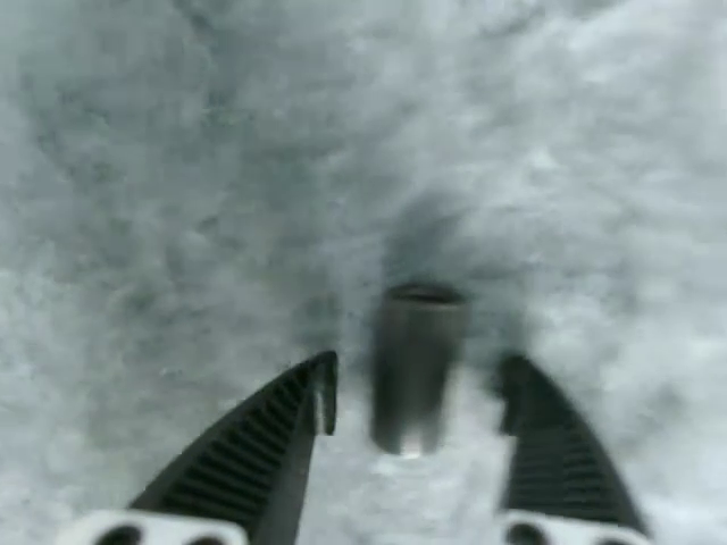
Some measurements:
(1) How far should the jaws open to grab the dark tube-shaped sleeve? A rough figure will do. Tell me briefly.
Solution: Something like 18 millimeters.
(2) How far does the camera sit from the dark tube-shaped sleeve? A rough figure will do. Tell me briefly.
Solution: Maybe 111 millimeters.
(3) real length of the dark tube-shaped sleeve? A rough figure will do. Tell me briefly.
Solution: About 40 millimeters.
